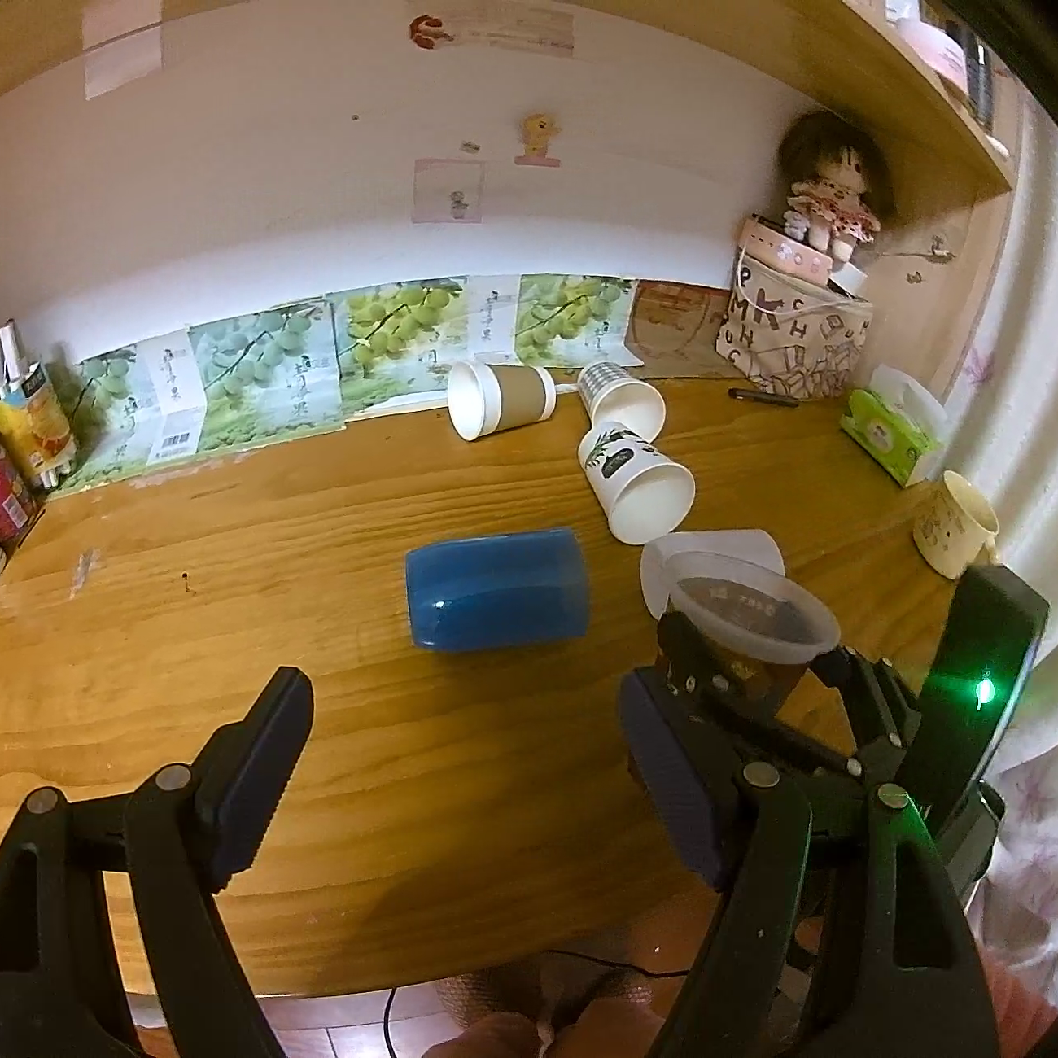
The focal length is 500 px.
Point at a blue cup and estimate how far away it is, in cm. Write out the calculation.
Position in the image: (496, 588)
Edges: (407, 602), (587, 582)
Size in the image = sqrt((587 - 407)^2 + (602 - 582)^2) = 181 px
Real size: about 9.9 cm
Distance = focal length * real size / size in the image = 500 * 9.9 / 181 = 27.3 cm
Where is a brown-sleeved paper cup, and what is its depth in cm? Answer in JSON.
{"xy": [500, 400], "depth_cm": 40.9}
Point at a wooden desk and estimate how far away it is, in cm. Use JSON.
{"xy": [151, 636], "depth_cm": 29.9}
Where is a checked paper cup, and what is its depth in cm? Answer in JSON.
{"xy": [618, 395], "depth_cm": 40.7}
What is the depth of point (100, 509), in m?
0.385
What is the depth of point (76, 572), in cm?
33.3
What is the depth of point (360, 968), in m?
0.174
